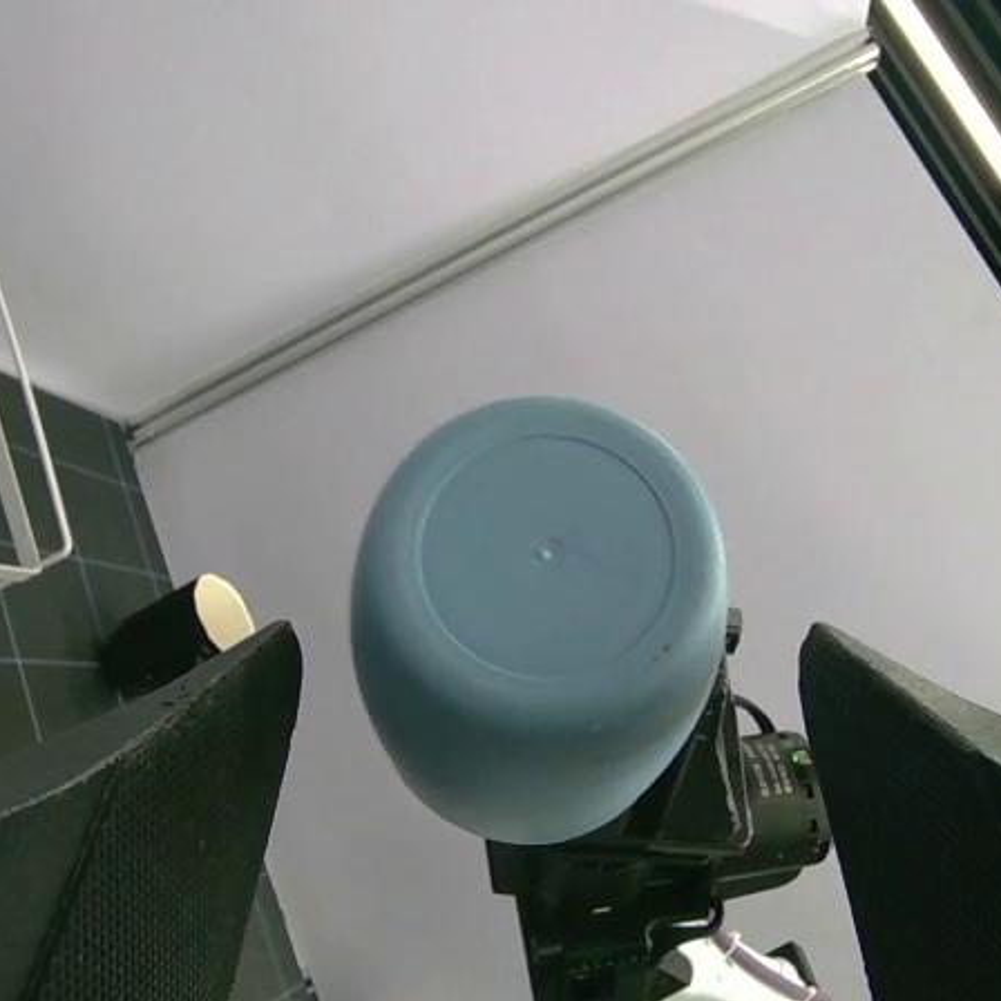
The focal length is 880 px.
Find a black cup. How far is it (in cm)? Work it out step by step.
Position in the image: (199, 620)
Endpoints: (106, 674), (239, 596)
Span in pixels = √((239 - 106)² + (674 - 596)²) = 154 px
True span ≈ 13.2 cm
Distance = focal length · true span / span in pixels = 880 · 13.2 / 154 = 75.4 cm
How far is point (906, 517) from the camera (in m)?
0.883
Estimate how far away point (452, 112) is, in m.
0.810
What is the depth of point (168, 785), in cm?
8.3
